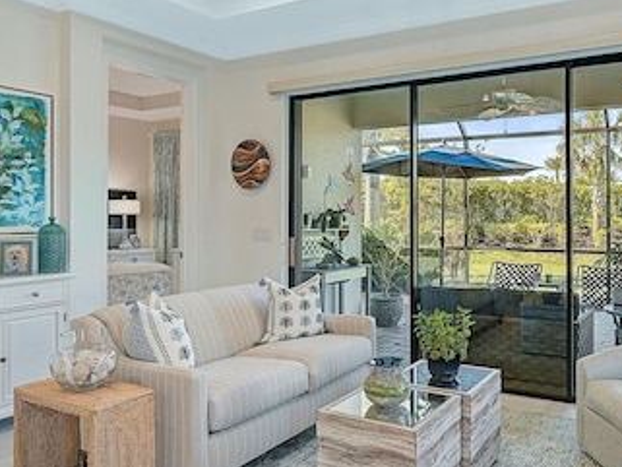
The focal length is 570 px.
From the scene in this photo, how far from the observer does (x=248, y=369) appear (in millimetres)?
3129

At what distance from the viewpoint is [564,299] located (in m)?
4.01

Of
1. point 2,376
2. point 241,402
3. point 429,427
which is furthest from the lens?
point 2,376

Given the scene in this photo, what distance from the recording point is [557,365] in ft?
13.2

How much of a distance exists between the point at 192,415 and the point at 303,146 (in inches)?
128

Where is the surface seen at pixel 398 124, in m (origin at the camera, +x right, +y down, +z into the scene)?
(0.77, -0.94, 4.86)

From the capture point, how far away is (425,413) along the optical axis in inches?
96.2

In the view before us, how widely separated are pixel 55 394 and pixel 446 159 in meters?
3.22

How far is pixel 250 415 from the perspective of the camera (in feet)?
9.61

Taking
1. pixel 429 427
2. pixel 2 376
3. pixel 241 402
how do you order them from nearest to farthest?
pixel 429 427, pixel 241 402, pixel 2 376

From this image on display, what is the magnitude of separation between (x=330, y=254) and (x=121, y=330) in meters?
2.58

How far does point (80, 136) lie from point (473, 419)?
3.47m

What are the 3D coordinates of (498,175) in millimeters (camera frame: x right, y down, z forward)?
(1485, -456, 4305)

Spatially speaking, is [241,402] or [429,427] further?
[241,402]

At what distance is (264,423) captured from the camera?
304 cm

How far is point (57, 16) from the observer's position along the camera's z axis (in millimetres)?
4476

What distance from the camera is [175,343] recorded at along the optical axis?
296cm

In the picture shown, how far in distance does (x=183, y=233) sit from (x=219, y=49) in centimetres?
179

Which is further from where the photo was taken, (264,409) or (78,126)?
(78,126)

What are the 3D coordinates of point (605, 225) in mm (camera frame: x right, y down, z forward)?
(2109, -53, 3820)

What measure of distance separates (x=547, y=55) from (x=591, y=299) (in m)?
1.79

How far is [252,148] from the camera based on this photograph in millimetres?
5480

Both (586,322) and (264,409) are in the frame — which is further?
(586,322)
